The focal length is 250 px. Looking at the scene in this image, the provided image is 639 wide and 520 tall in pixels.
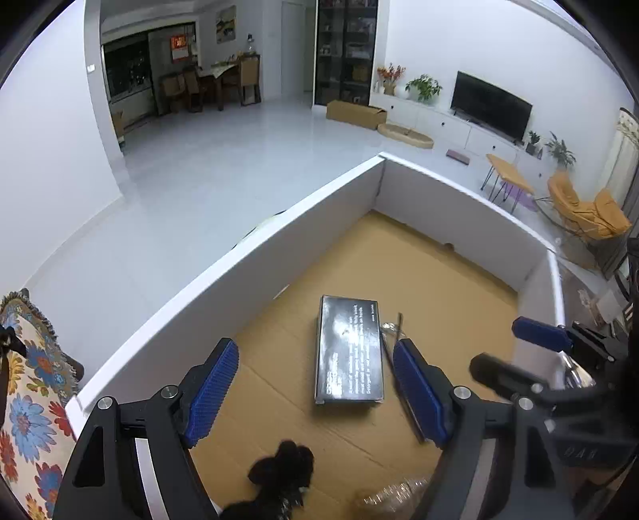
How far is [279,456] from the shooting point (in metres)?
0.17

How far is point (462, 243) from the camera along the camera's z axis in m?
0.32

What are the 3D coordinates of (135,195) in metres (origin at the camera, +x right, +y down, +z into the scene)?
(-1.283, -0.614, 1.378)

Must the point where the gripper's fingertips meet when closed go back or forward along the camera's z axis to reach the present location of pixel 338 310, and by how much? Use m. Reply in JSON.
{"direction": "forward", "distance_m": 0.101}

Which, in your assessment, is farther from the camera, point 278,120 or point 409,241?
point 278,120

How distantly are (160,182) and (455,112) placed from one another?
3047 mm

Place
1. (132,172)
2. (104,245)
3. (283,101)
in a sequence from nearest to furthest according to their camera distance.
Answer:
(104,245) → (132,172) → (283,101)

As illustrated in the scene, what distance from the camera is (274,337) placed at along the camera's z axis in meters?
0.25

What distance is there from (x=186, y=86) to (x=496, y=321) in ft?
14.89

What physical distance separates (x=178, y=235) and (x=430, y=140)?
260.3 centimetres

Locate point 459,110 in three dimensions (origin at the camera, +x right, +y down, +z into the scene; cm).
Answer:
(165.9, -192.5, 196.3)

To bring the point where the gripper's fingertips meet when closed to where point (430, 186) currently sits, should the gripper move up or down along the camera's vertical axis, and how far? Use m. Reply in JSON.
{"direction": "up", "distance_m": 0.166}

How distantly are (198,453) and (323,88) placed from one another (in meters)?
3.76

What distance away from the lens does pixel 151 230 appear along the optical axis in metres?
1.14

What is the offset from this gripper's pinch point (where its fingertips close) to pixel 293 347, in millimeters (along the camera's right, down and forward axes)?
(-20, 32, 112)

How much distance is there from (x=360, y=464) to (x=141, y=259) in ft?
4.07

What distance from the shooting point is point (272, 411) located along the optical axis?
20.0cm

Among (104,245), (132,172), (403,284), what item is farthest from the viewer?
(132,172)

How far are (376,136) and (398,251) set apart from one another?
2.40 metres

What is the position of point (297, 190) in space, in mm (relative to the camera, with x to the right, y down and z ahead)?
(-92, -533, 1414)

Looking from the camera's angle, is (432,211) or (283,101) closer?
(432,211)

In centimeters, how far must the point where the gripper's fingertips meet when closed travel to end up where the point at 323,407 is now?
10.8

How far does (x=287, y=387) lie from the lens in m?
0.22

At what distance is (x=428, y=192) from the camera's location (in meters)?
0.31

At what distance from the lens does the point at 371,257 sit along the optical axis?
32.4cm

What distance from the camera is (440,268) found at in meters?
0.32

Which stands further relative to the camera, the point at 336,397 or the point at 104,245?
the point at 104,245
